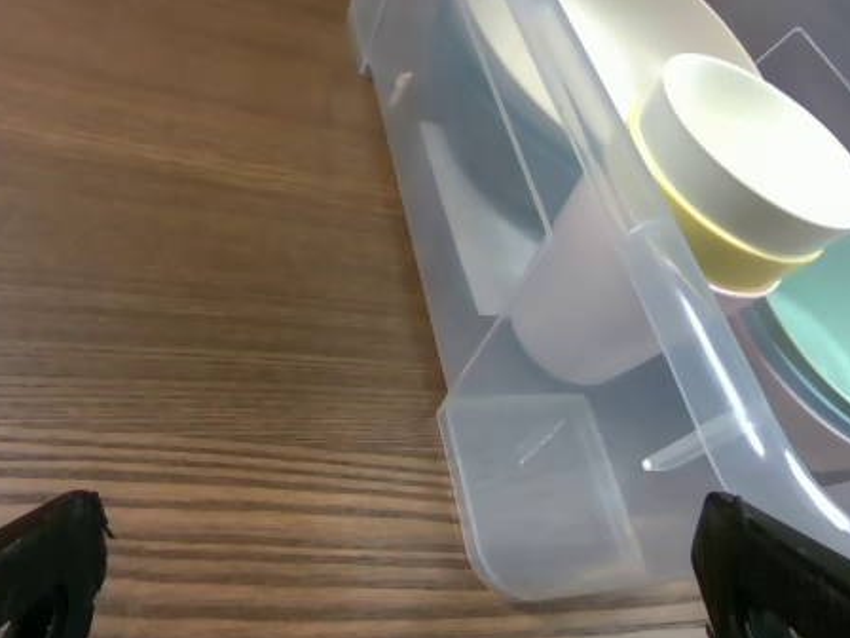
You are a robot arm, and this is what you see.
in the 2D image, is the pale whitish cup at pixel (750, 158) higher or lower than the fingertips Higher.
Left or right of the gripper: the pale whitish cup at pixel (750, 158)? Right.
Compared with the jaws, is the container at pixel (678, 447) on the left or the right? Right.
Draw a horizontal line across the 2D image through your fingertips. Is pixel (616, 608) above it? No.
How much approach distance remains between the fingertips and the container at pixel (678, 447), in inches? 1.4 in.
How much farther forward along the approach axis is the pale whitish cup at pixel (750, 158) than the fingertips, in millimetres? 107 mm.
